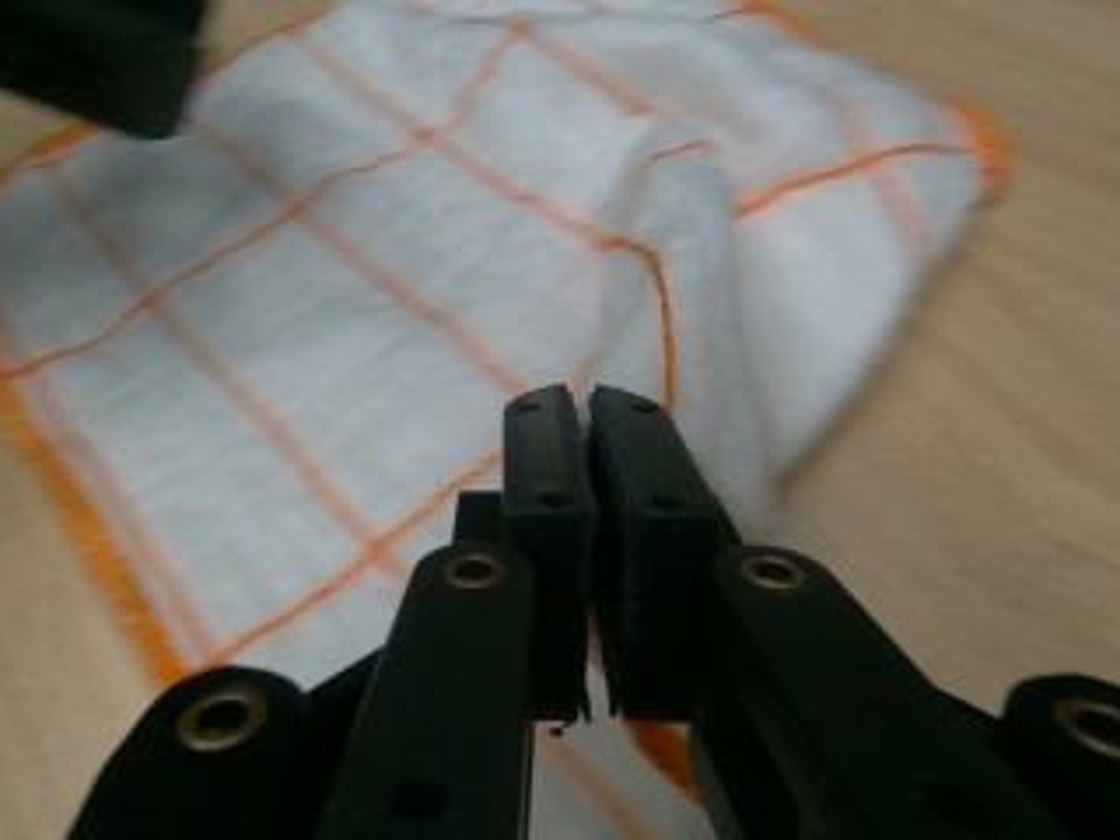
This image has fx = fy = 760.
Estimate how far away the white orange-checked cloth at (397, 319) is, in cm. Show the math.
Real span ≈ 24.8 cm
Edges: (30, 452), (972, 113)
Span in pixels = √((972 - 30)² + (452 - 113)²) = 1001 px
Depth = focal length × real span / span in pixels = 760 × 24.8 / 1001 = 18.8 cm
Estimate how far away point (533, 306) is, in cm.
17.9
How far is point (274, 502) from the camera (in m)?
0.16
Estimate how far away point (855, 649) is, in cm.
6.0
